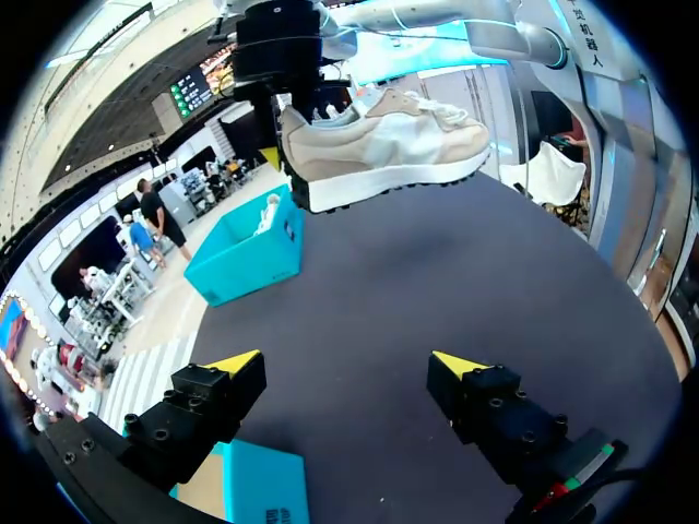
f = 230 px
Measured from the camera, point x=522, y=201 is 46.4 cm away.
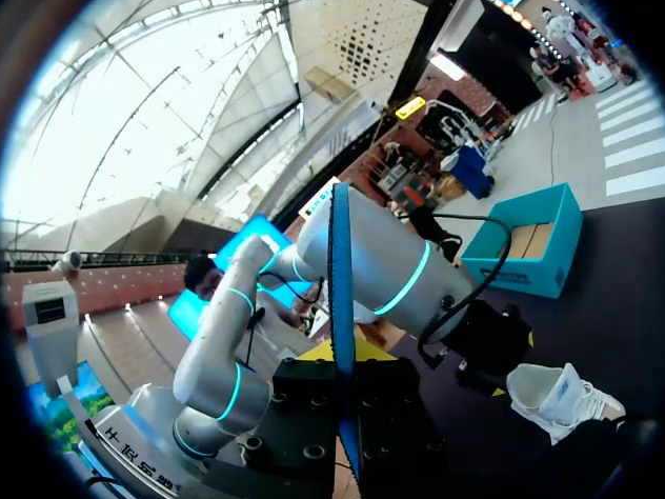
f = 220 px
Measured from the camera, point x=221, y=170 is 493.5 cm away.
